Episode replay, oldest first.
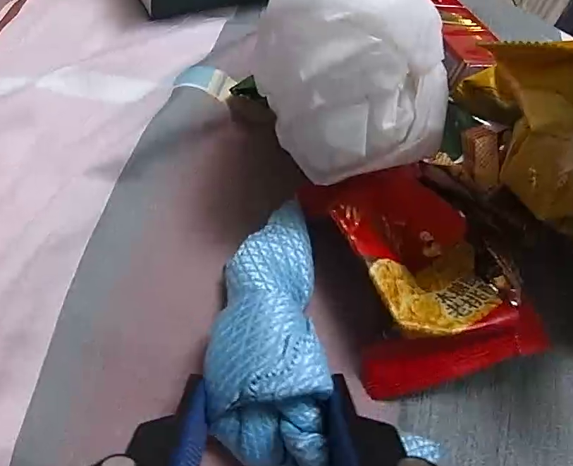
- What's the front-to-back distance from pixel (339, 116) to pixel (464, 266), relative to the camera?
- Approximately 2.4 centimetres
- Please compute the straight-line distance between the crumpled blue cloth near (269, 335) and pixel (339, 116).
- Approximately 6.4 centimetres
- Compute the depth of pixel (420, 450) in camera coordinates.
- Approximately 11.2 centimetres
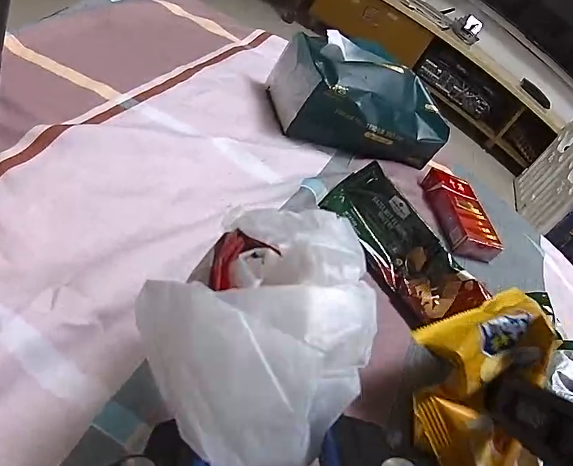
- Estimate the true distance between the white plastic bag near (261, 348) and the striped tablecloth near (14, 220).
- Approximately 17.7 centimetres
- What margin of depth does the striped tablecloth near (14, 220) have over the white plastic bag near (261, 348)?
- Approximately 11.0 centimetres
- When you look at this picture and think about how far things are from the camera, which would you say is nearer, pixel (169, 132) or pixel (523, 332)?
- Pixel (523, 332)
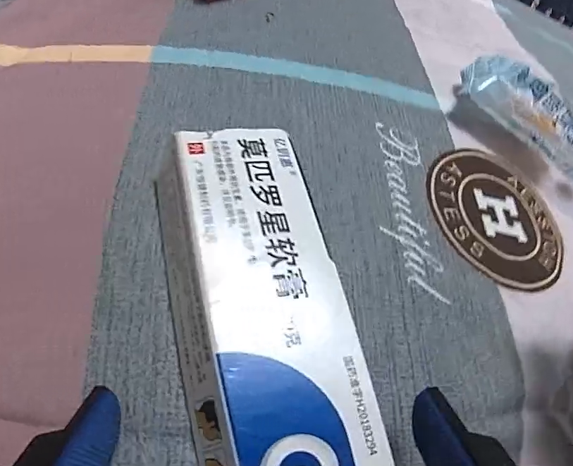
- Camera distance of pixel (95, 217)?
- Approximately 14.0 centimetres
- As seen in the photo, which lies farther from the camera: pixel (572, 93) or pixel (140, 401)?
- Pixel (572, 93)
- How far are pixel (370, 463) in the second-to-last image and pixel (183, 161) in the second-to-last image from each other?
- Approximately 23.7 centimetres
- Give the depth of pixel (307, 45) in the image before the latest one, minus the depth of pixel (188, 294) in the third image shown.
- 23.1 centimetres
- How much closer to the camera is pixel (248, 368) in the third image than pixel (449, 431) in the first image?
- 3.2 centimetres
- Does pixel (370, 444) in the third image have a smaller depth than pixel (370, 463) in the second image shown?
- No
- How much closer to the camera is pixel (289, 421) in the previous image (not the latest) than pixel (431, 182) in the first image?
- 6.2 centimetres
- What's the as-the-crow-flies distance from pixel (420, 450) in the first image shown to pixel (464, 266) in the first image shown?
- Approximately 6.6 centimetres
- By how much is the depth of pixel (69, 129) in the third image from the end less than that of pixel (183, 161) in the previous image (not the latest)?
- 10.8 centimetres
